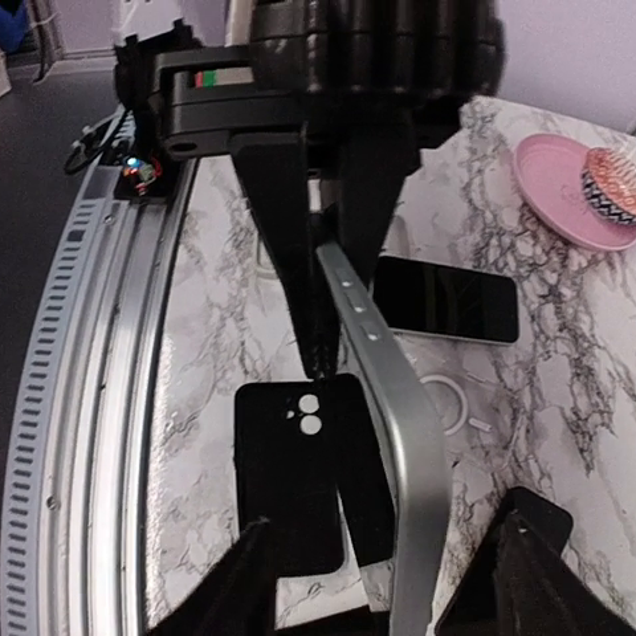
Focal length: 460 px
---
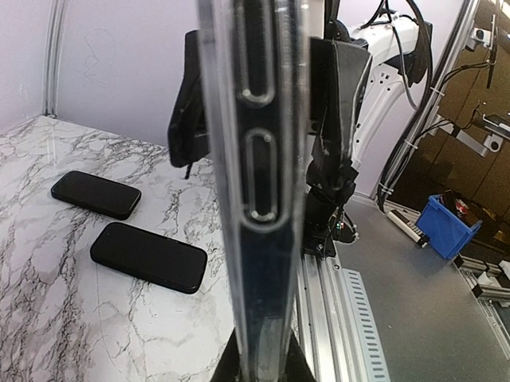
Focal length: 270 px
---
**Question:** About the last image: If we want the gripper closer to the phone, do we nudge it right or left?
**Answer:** left

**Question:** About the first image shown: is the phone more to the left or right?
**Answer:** right

